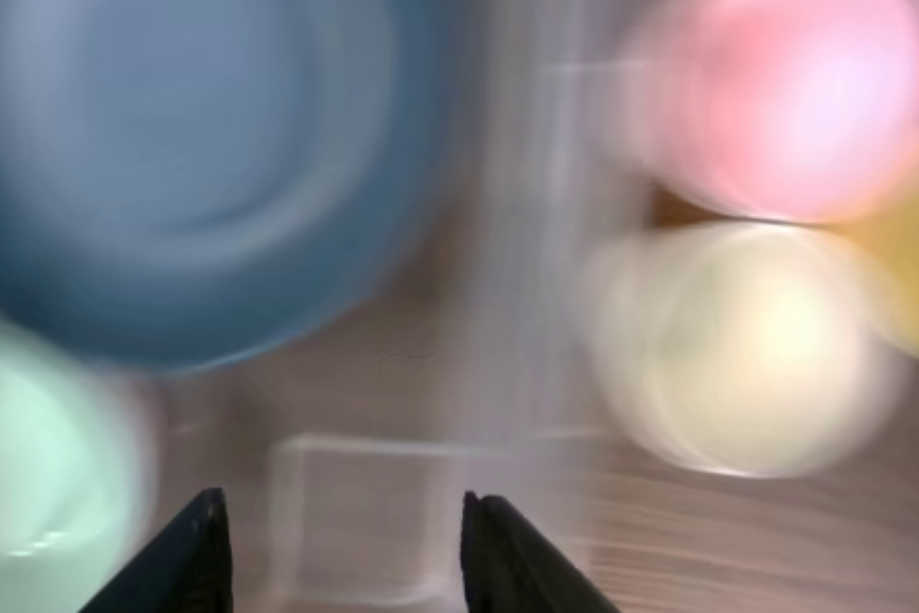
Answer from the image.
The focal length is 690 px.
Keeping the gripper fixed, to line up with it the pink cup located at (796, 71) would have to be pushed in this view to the left.
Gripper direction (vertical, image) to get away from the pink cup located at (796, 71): down.
